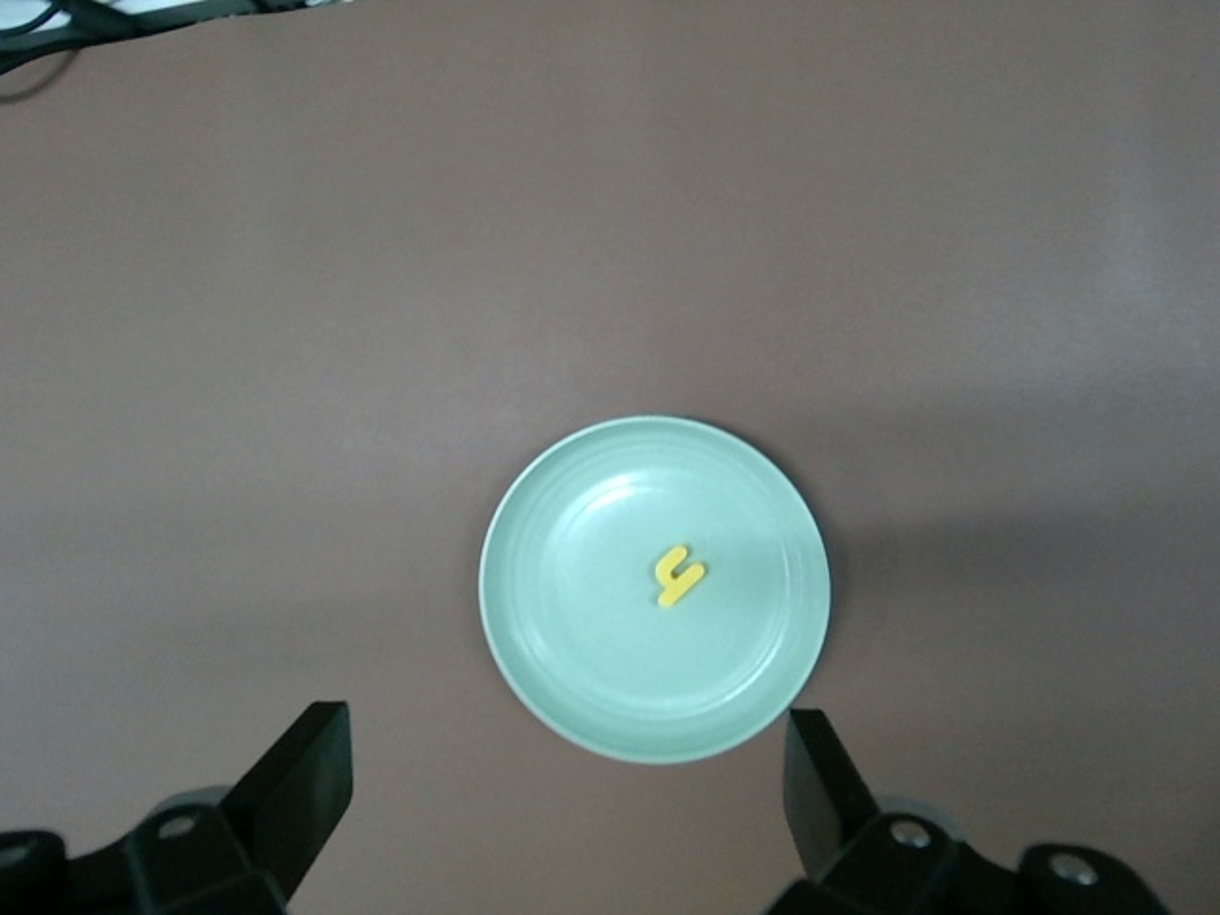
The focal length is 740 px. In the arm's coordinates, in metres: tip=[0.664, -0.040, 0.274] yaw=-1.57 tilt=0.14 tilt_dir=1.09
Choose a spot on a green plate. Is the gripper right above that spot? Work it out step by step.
Green plate: at (654, 588)
Where the gripper would land: (655, 559)
Error right in the picture ≈ -0.001 m
Error up in the picture ≈ -0.017 m
Picture right, in the arm's axes = (cos(yaw), sin(yaw)) = (cos(-1.57), sin(-1.57)) = (0.001, -1.000)
Picture up, in the arm's axes = (-sin(yaw), cos(yaw)) = (1.000, 0.001)
Move = error right × picture right + error up × picture up = -0.001 × (0.001, -1.000) + (-0.017) × (1.000, 0.001) = (-0.017, 0.001) m
New position = tip + move = (0.664, -0.040) + (-0.017, 0.001) = (0.647, -0.039) m
Distance to move = √((-0.017)² + 0.001²) = 0.017 m
Lined up (within 0.02 m)? 0.017 < 0.02, so yes
